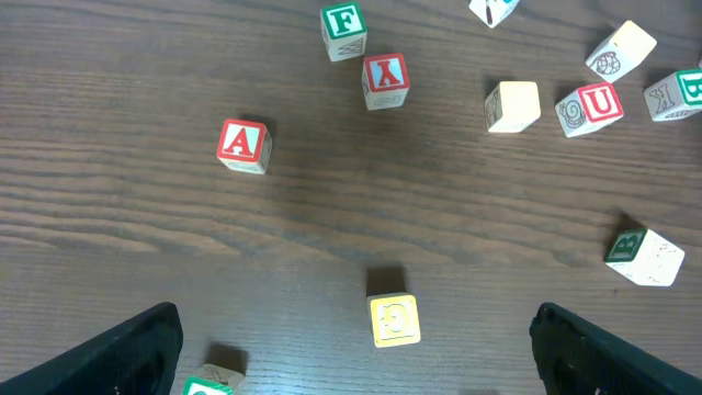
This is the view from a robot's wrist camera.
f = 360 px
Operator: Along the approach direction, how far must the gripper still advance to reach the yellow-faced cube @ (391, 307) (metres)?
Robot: 0.107 metres.
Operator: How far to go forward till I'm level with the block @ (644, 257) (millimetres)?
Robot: 135 millimetres.
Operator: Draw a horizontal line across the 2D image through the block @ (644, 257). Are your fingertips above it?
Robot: No.
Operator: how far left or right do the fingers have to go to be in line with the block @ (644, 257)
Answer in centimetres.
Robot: Right by 20.6 centimetres.
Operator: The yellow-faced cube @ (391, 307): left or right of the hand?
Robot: Right.
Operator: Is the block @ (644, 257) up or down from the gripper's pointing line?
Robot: Down.
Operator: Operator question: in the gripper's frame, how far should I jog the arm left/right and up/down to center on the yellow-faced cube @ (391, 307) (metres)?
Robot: Right by 0.025 metres; down by 0.095 metres.
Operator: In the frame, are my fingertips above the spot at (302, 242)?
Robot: No.
